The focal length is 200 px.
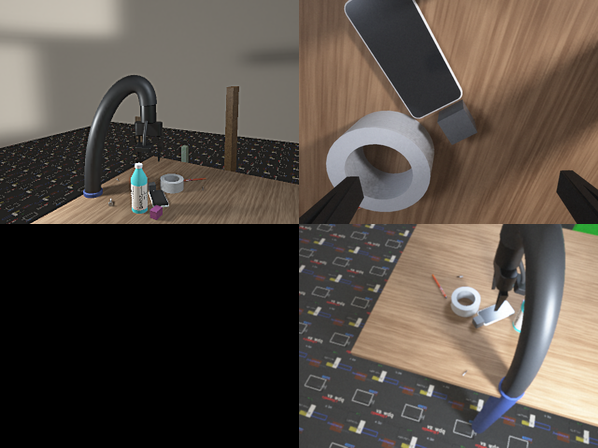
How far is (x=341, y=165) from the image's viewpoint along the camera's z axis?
0.226 meters

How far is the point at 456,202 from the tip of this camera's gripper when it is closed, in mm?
242

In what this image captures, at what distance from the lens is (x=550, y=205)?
30.2 centimetres

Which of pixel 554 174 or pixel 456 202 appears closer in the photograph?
pixel 554 174

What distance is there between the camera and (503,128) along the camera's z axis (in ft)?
0.842

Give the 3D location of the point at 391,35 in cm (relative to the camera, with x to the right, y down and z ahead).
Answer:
(-5.9, -8.0, 21.2)

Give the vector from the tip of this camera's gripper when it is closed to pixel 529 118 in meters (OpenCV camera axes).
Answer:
(0.098, -0.023, 0.164)

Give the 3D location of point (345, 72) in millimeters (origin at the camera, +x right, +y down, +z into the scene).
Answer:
(-119, -46, 236)

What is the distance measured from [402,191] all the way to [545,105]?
8.08 inches

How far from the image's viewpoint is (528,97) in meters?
0.241

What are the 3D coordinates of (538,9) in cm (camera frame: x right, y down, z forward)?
(9.5, -10.7, 20.6)

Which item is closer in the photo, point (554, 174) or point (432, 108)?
point (432, 108)

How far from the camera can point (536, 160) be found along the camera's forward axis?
27.3cm

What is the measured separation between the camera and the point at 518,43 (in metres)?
0.219

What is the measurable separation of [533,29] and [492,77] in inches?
2.62

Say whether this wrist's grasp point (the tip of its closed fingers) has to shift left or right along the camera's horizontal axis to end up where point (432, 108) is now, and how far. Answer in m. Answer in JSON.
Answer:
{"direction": "left", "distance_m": 0.024}

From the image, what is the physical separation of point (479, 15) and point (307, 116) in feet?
0.788

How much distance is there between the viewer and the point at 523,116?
250 millimetres

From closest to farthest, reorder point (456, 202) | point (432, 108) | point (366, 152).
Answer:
point (432, 108), point (366, 152), point (456, 202)

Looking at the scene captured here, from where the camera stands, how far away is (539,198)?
29.7 centimetres

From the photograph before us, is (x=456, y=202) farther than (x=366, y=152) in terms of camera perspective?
Yes

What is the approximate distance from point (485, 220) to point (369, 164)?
0.199 meters

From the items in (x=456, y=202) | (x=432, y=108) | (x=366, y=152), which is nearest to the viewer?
(x=432, y=108)

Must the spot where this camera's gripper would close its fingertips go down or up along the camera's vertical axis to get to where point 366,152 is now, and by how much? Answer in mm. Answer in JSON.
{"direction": "down", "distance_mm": 23}

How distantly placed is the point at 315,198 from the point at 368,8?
0.282m

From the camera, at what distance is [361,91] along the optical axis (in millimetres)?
244

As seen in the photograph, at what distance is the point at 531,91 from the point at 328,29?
0.779 feet
